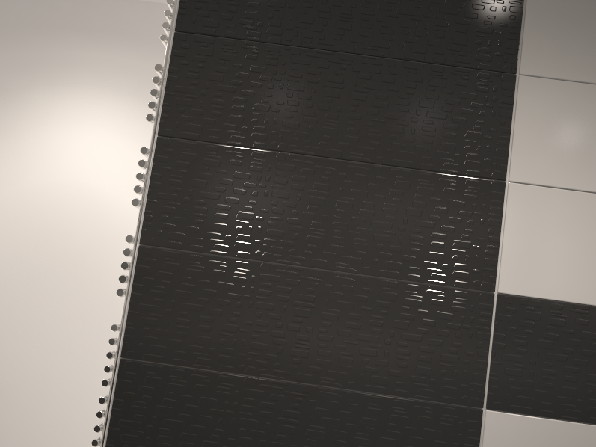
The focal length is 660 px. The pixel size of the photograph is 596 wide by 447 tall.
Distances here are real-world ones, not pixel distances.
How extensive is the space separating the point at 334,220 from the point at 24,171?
1813 mm

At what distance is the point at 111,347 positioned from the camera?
9.27ft

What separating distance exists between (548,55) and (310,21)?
62 cm

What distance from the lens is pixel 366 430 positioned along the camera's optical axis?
63.1 inches

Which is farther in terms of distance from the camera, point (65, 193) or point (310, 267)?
point (65, 193)

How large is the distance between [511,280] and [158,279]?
871 mm

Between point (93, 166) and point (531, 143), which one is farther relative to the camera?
point (93, 166)

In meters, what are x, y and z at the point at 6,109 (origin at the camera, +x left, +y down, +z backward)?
(1.29, -0.51, -2.94)

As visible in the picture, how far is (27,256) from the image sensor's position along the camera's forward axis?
2.88m

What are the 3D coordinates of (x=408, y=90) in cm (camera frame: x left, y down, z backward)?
(-28, -34, -168)

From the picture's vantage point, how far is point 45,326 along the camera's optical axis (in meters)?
2.84

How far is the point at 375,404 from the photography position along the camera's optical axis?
5.28 ft

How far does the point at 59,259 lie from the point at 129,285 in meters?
1.30

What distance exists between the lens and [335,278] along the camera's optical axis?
5.38 ft

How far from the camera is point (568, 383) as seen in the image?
160 cm

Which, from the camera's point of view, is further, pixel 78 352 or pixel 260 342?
pixel 78 352

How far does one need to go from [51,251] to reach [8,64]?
87cm

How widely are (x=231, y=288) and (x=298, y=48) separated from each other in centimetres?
64

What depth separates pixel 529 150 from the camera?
1657 millimetres

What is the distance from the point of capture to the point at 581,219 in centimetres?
164

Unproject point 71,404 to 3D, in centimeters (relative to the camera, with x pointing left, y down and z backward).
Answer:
(95, 76, -281)
